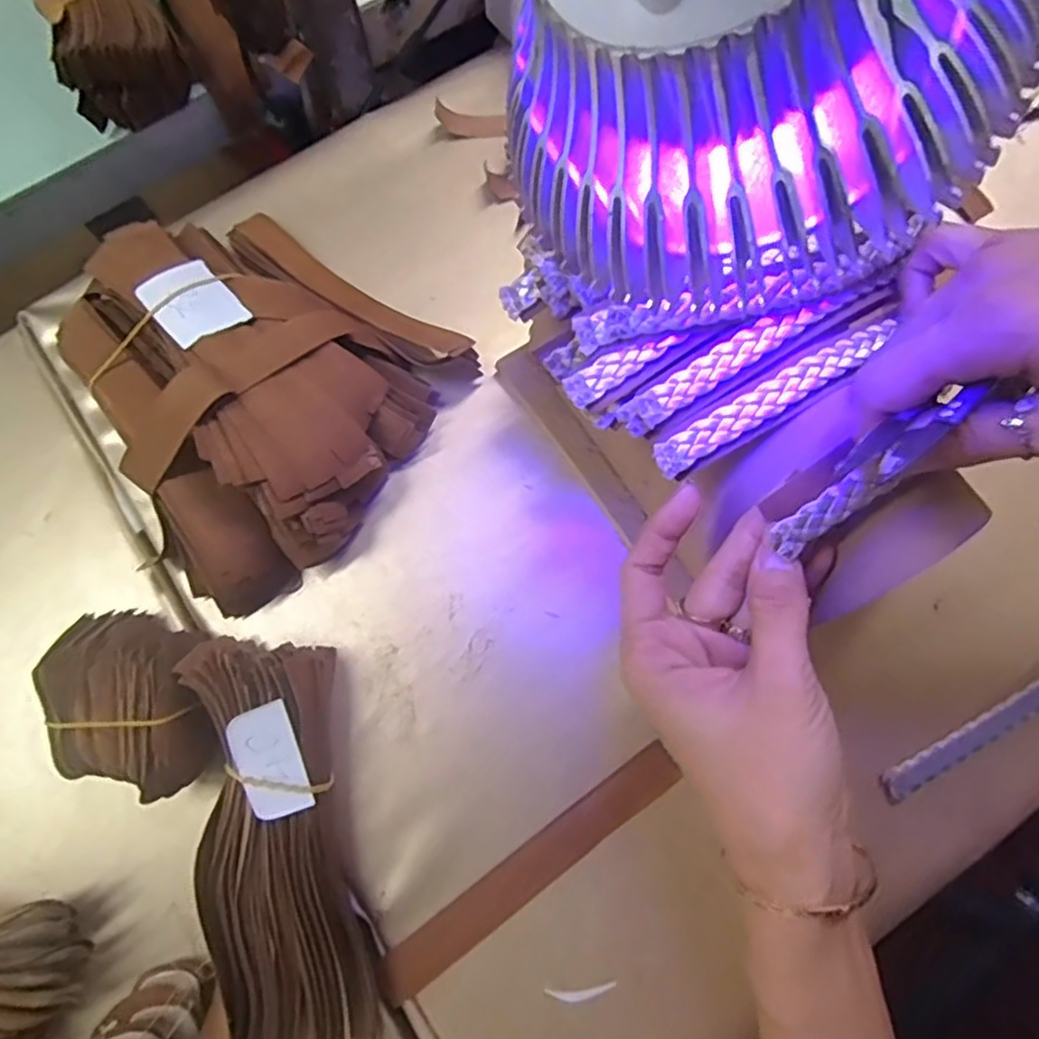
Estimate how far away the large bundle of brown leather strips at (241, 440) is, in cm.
33.9
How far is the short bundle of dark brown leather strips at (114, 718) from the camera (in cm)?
31.9
